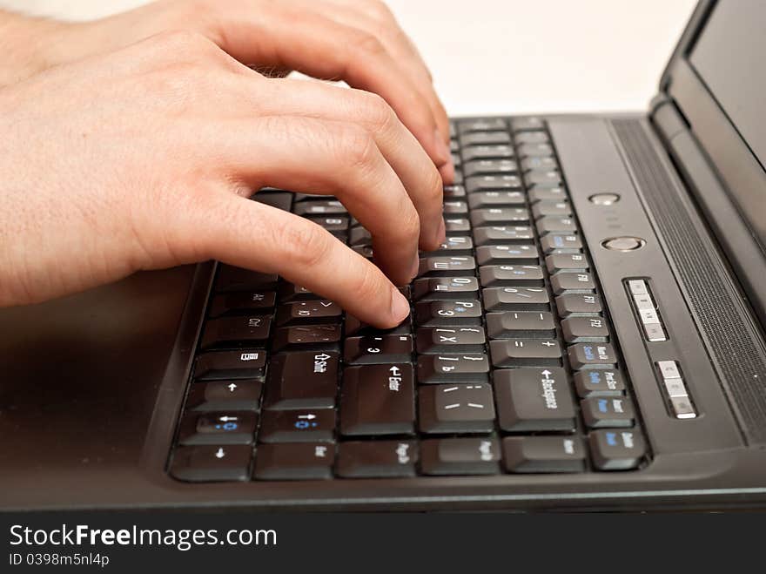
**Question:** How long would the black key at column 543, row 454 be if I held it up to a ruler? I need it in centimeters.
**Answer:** 1.8 centimeters

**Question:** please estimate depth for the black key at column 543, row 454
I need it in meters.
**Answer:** 0.284 meters

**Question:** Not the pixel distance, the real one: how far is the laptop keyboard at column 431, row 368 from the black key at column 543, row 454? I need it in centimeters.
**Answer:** 3.9 centimeters

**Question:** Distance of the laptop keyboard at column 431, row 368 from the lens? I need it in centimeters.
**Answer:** 31.0 centimeters

